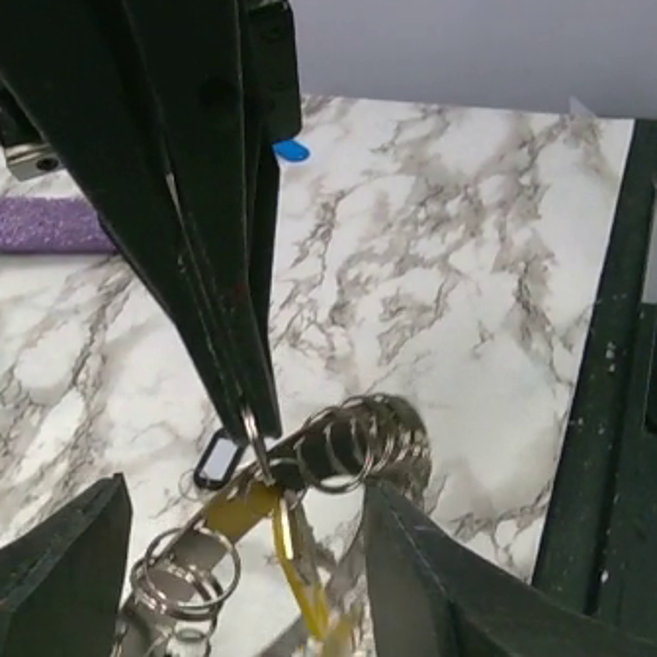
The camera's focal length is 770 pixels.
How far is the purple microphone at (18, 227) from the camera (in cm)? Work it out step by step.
True span ~ 4.2 cm
Opposite edges: (18, 198), (18, 253)
Apparent span = 253 - 198 = 55 px
Depth = focal length * true span / apparent span = 770 * 4.2 / 55 = 58.8 cm
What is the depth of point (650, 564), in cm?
36.8
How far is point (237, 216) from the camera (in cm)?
15.8
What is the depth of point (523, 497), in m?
0.400
